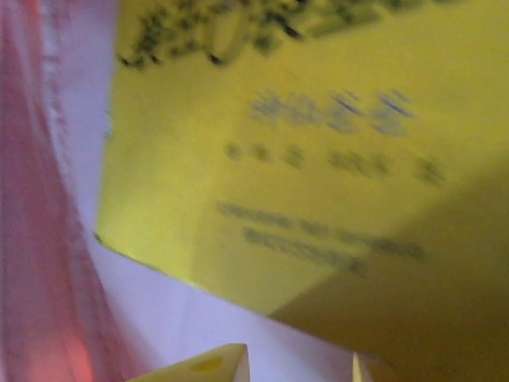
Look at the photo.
Input: What about the yellow book at x=379, y=109, within 11cm of the jaw tips?
A: Yes
B: No
Output: A
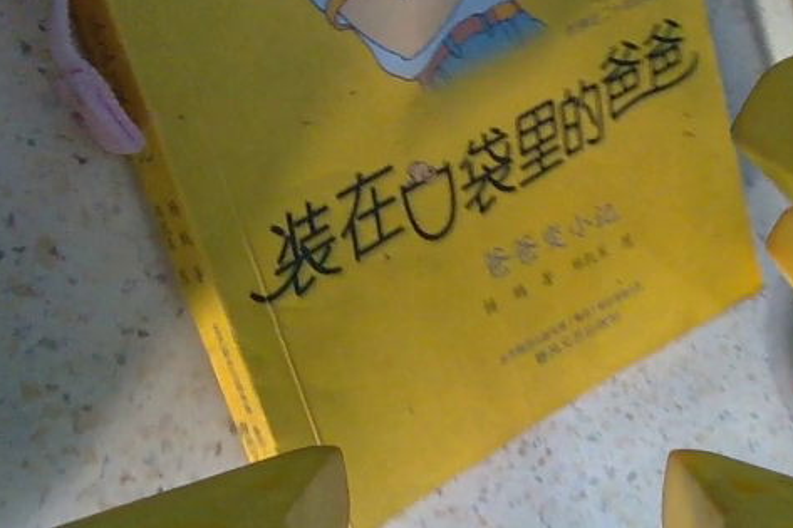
Input: What about the yellow book at x=461, y=180, within 11cm of the jaw tips?
A: No
B: Yes
Output: B
